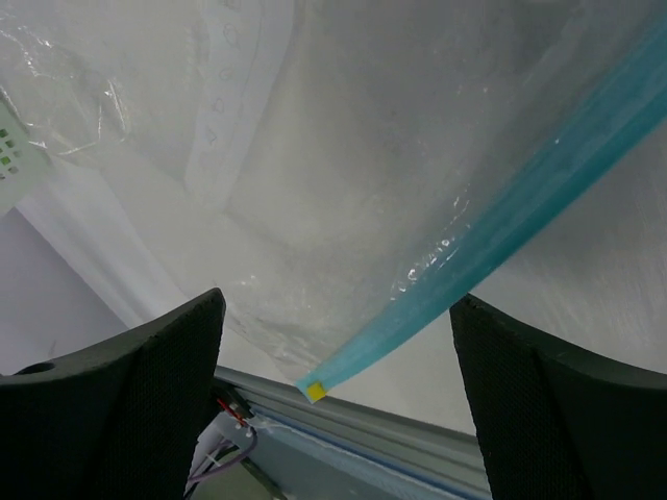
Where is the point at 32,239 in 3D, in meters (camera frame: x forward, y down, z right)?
(0.728, 0.003, -0.565)

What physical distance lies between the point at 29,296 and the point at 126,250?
375mm

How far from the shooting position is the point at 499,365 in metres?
0.106

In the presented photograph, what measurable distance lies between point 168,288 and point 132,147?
21.9 cm

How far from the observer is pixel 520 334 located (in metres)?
0.101

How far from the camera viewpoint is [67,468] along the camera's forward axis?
6.7 centimetres

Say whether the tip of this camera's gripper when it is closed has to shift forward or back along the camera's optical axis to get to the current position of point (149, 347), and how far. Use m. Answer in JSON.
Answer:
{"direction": "back", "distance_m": 0.058}

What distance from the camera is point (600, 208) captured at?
5.39 inches

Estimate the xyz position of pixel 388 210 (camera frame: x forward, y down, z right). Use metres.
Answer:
(0.194, -0.013, 0.021)

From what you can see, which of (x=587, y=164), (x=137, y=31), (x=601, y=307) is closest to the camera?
(x=587, y=164)

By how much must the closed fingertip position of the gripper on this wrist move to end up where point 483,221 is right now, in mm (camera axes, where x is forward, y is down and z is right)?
(15, -24, 57)

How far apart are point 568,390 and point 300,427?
493 millimetres

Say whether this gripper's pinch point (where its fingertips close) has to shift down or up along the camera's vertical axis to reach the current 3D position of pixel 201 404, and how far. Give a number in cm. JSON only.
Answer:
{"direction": "down", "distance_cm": 3.5}

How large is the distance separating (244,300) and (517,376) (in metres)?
0.305

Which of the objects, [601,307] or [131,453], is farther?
[601,307]

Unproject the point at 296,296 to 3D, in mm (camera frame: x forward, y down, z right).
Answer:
(302, 42, -35)

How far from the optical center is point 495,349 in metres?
0.109

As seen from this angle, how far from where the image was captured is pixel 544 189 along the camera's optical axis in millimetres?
141

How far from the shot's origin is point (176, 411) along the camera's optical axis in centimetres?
10.5

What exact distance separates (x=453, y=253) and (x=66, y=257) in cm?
81.5

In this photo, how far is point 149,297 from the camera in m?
0.573

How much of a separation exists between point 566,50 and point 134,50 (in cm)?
23.1

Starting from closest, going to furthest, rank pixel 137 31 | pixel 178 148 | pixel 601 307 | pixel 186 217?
pixel 601 307 → pixel 137 31 → pixel 178 148 → pixel 186 217

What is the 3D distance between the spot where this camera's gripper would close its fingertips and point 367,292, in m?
0.097

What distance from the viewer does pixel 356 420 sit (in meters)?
0.389

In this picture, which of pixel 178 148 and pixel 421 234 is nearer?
pixel 421 234

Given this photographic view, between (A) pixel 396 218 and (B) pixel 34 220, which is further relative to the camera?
(B) pixel 34 220
